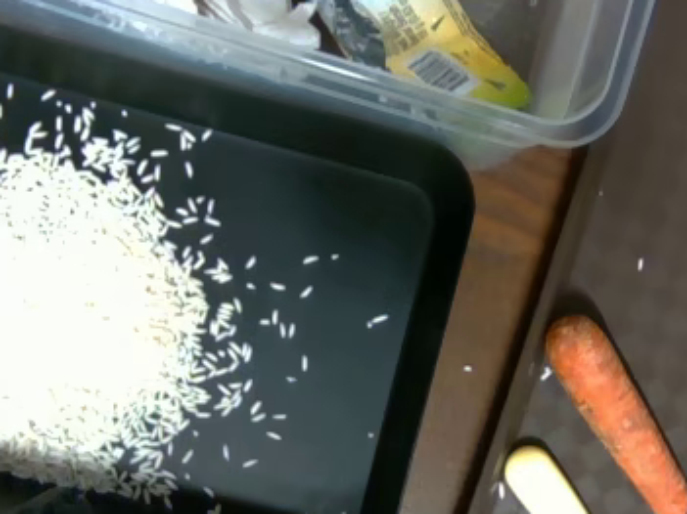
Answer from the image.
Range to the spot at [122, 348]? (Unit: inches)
11.0 inches
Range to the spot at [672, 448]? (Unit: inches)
11.1 inches
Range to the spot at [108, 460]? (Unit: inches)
10.9 inches
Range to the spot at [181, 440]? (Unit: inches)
10.9 inches
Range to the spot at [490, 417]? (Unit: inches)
11.2 inches
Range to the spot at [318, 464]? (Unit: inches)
11.0 inches
